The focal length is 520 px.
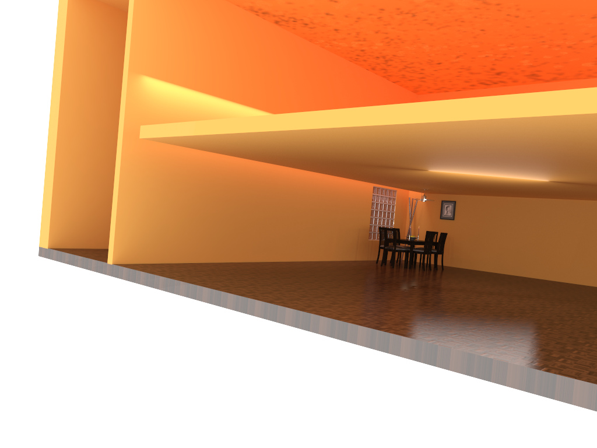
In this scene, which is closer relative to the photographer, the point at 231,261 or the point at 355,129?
the point at 355,129

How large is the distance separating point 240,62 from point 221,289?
14.5ft

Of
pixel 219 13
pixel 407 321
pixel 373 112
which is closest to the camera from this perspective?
pixel 373 112

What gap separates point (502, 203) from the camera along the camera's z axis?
11.6 meters

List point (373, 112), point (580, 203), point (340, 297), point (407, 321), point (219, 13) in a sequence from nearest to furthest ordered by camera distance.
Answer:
point (373, 112)
point (407, 321)
point (340, 297)
point (219, 13)
point (580, 203)

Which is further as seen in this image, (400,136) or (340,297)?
(340,297)

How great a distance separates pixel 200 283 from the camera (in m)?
6.06

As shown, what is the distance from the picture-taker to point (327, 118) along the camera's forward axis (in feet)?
15.6

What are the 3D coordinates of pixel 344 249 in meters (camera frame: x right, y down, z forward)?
(1.00, 0.55, 11.20)

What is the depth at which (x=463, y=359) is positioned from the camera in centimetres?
381

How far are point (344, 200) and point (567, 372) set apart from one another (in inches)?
305

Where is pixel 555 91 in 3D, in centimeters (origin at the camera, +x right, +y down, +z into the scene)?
(173, -89, 348)

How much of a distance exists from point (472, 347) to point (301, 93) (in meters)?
6.82

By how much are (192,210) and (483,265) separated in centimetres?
705

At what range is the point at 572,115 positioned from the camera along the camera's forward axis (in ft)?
11.3

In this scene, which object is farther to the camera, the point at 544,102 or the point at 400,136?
the point at 400,136

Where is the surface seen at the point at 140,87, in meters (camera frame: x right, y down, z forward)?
(-2.21, -1.90, 7.20)

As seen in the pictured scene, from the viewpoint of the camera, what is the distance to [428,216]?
12.7m

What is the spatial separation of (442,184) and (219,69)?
179 inches

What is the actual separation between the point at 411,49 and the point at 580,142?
19.6 ft

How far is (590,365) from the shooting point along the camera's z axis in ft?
12.2

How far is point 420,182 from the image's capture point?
9.70m

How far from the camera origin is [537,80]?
11.0m
